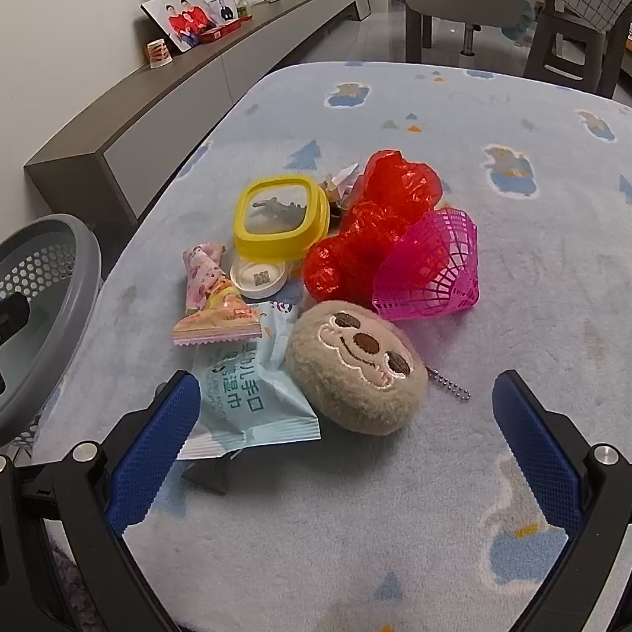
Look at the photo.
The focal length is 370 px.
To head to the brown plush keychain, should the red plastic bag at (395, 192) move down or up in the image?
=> down
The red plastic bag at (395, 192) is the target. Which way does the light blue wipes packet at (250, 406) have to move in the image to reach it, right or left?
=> right
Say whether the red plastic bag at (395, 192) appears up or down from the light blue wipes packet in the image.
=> up
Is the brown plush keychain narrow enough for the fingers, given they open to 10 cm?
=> yes
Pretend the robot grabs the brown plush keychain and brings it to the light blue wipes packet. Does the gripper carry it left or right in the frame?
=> left
